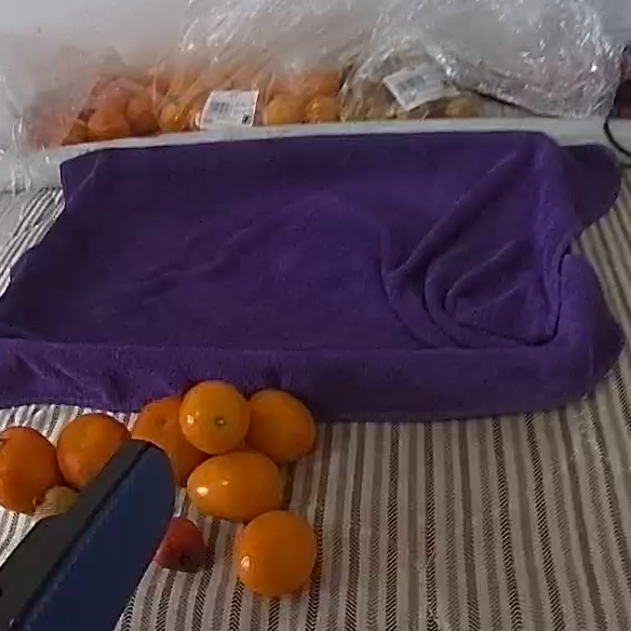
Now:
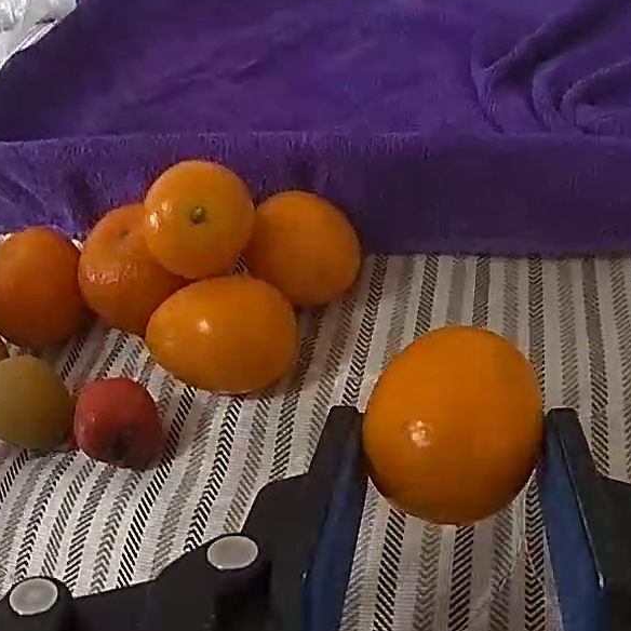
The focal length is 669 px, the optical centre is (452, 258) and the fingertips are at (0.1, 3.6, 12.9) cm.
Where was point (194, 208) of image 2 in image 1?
[217, 417]
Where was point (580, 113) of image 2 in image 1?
[458, 308]
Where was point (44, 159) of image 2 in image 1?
[85, 358]
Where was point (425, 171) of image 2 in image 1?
[350, 374]
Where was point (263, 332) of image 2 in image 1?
[263, 486]
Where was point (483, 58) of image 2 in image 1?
[390, 262]
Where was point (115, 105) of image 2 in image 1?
[115, 293]
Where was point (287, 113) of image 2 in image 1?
[251, 311]
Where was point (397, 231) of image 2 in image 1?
[336, 407]
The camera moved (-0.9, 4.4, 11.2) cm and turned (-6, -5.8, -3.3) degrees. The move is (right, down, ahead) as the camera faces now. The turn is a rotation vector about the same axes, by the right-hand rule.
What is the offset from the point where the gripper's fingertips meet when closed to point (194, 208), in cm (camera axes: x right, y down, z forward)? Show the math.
In image 1: (217, 417)
Lens distortion: too large to triangulate
Depth ≈ 15.7 cm
Right of the camera ≈ -6.4 cm
Down from the camera ≈ -1.2 cm
Offset = (right, down, depth) − fingertips = (-6.4, -1.2, 15.7) − (0.1, 3.6, 12.9) = (-6.5, -4.8, 2.8) cm
If I closed now, would that point be between the fingertips? no
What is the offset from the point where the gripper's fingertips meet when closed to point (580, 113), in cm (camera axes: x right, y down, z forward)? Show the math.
In image 1: (458, 308)
Lens distortion: small
With the camera's turn undone = (458, 308) rotated by (6, 5.8, 3.3) degrees = (525, 240)
Disparity in y = 240 − 113 = 127 px
Pixels from centre = 240 − 258 = -18 px
Depth = (focal length × move down − pixels from centre × move ahead) / disparity = (669 × 4.4 − (-18) × 11.2) / 127 = (2943.6 − (-201.6)) / 127 = 3145.2 / 127 = 24.8 cm
Right of the camera ≈ 4.9 cm
Down from the camera ≈ -5.5 cm
Offset = (right, down, depth) − fingertips = (4.9, -5.5, 24.8) − (0.1, 3.6, 12.9) = (4.8, -9.1, 11.9) cm
If I closed now, would that point be between the fingertips? no
